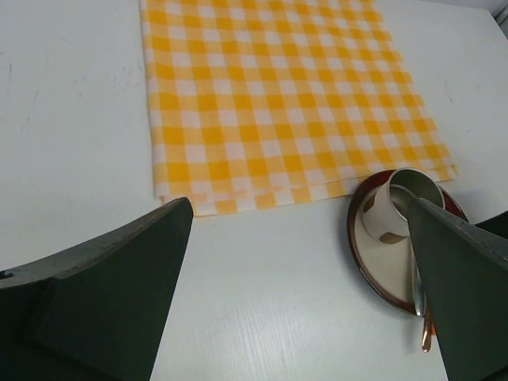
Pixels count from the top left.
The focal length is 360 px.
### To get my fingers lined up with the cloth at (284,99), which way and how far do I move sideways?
Left 1.1 cm

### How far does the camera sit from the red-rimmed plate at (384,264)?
45.9 cm

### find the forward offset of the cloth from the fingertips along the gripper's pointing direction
33.8 cm

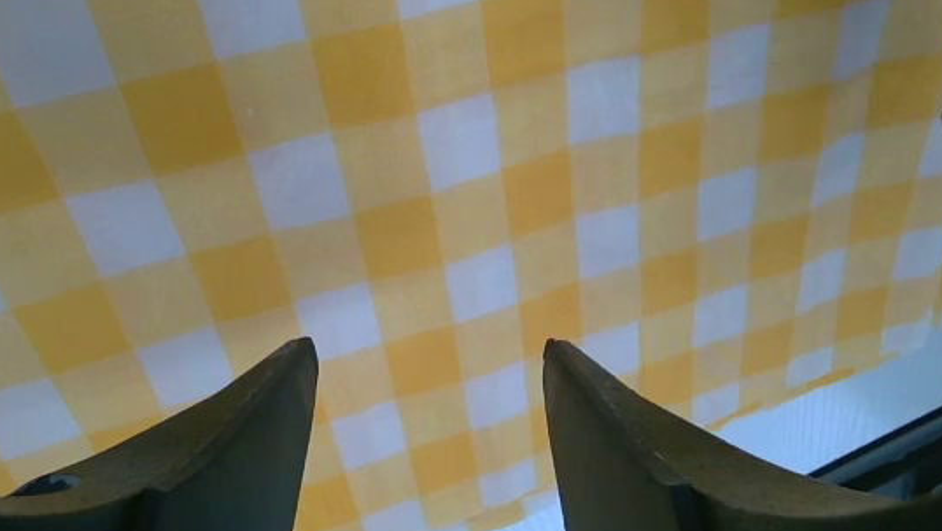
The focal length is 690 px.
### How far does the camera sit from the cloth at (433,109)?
20.2 cm

